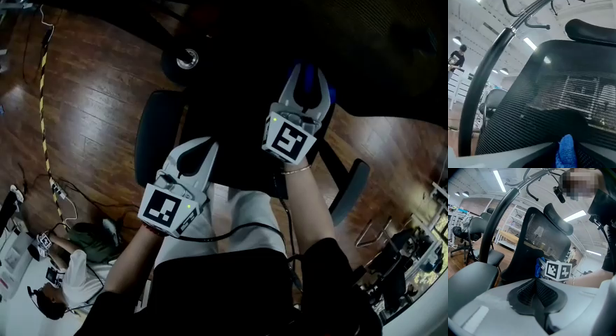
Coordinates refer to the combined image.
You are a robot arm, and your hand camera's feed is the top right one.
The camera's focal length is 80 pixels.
Depth of the point at 606,124 from the viewer, in millimetres? Roughly is fine.

Close to 74 mm.

Depth of the point at 587,126 from the viewer, in millimetres? Roughly is fine.

Close to 86 mm.

Depth of the point at 513,52 from the viewer, in millimetres? Roughly is fine.

Close to 4356 mm.

Depth of the point at 589,155 from the viewer, in millimetres? Roughly is fine.

Close to 46 mm.

Depth of the point at 557,144 from the viewer, in millimetres? Roughly is fine.

Close to 83 mm.

Depth of the point at 542,25 from the viewer, in millimetres? Roughly is fine.

Close to 329 mm.

Measure the point at 542,25 to the point at 557,144, straight line. Use millimetres. Roughly is fine.

approx 400 mm

